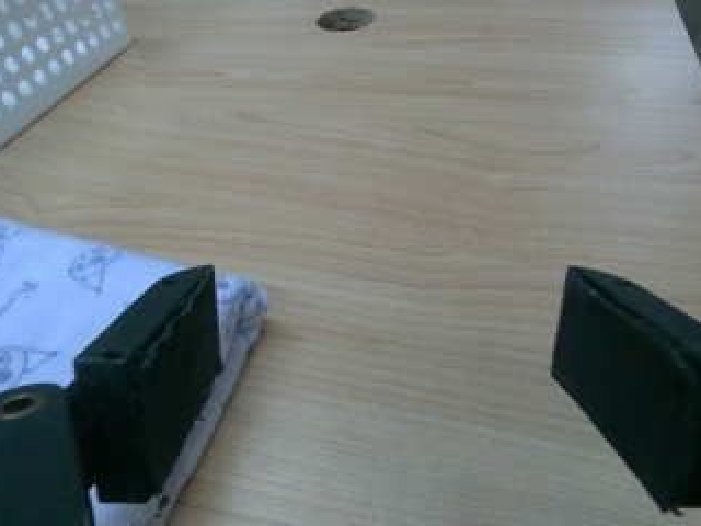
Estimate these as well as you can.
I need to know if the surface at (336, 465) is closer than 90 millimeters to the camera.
nope
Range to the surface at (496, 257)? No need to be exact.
204 millimeters
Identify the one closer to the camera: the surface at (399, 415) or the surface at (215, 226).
the surface at (399, 415)
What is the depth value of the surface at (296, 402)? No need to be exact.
167 millimeters
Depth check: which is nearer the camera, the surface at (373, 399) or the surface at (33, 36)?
the surface at (373, 399)
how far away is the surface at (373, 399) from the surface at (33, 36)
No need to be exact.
324 millimeters
